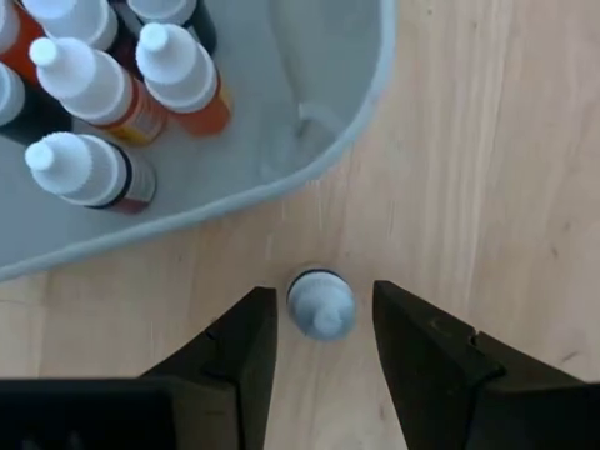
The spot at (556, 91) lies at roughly 14 centimeters from the camera.
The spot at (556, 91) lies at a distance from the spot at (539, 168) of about 3 centimeters.
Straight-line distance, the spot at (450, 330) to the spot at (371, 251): 6 centimeters.
